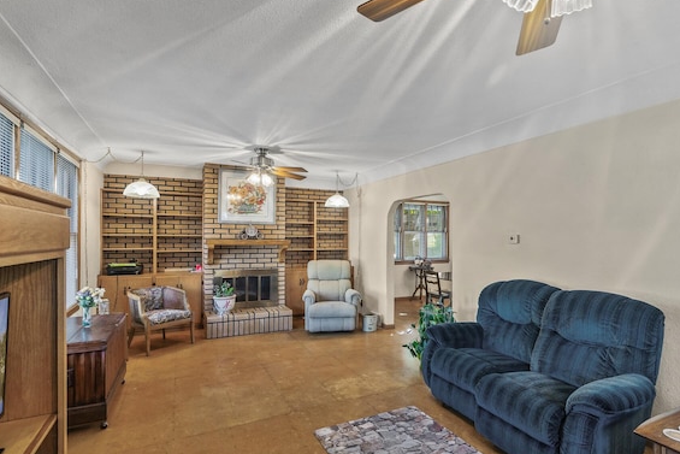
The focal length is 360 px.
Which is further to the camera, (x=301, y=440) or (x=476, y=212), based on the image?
(x=476, y=212)

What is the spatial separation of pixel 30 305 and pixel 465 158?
3803mm

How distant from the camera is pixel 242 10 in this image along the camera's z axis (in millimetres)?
1777

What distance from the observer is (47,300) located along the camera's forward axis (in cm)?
140

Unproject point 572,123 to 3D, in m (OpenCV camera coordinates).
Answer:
(1.89, -0.84, 2.89)

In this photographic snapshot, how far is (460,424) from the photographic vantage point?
8.82 feet

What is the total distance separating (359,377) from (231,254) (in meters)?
3.09

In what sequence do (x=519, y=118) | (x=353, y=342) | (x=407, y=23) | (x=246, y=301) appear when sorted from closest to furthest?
(x=407, y=23)
(x=519, y=118)
(x=353, y=342)
(x=246, y=301)

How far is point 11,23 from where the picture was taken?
192 centimetres

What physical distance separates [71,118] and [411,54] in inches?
118

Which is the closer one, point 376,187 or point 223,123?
point 223,123

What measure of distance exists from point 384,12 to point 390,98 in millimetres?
1462

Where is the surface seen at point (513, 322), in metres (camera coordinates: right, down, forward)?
(1.47, 0.81, 2.98)

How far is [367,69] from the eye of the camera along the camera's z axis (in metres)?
2.33

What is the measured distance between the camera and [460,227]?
408 cm

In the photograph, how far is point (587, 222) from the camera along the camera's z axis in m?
2.77

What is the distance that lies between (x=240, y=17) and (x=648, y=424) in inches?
108

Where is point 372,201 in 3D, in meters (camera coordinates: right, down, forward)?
(0.55, -0.41, 6.01)

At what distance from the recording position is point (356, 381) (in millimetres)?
3518

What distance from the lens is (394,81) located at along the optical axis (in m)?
2.50

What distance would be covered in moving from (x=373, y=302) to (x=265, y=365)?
2.39 meters

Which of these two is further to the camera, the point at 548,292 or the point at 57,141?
the point at 57,141

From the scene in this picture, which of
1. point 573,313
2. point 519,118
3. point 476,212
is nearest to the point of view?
point 573,313
